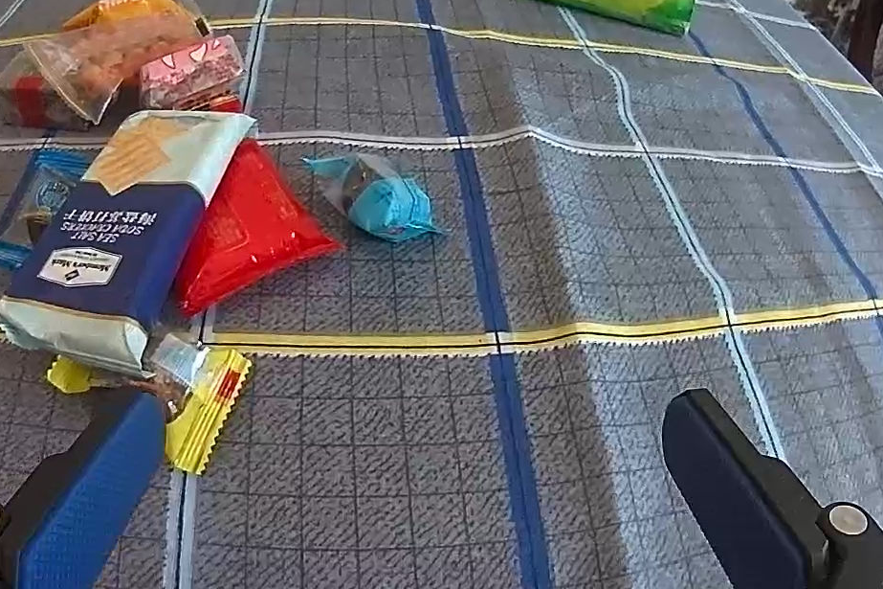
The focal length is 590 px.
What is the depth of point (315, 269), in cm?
22.3
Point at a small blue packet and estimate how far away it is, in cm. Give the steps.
Pixel: (386, 203)
Edges: (326, 157), (424, 234)
Apparent span = sqrt((424 - 326)**2 + (234 - 157)**2) = 125 px
True span ~ 4.8 cm
Depth = focal length * true span / apparent span = 590 * 4.8 / 125 = 22.7 cm
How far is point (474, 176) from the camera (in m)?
0.267
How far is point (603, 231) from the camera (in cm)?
25.2
